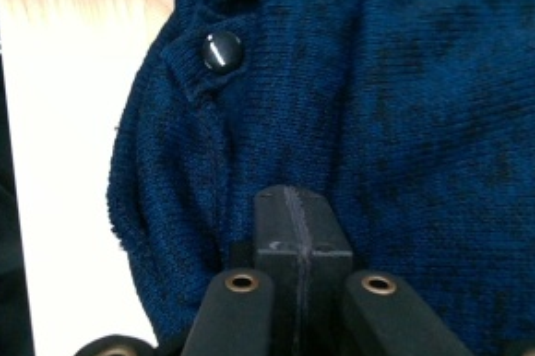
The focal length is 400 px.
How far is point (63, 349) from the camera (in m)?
0.12
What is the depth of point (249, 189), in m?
0.12
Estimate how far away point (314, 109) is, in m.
0.12
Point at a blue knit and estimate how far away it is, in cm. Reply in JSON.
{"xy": [456, 152], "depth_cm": 12.4}
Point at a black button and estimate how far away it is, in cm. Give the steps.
Position in the image: (222, 50)
Edges: (202, 53), (242, 53)
Apparent size = 242 − 202 = 40 px
True size ≈ 1.4 cm
Depth = focal length × true size ÷ apparent size = 400 × 1.4 ÷ 40 = 14.0 cm
